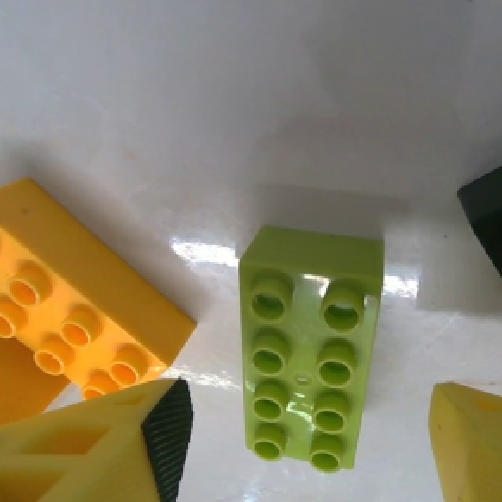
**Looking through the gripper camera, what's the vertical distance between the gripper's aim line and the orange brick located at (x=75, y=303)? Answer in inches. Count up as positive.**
0.5

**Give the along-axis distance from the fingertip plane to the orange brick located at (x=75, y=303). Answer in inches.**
0.7

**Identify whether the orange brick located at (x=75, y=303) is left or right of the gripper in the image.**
left

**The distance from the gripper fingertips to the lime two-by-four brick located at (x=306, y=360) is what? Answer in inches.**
0.4

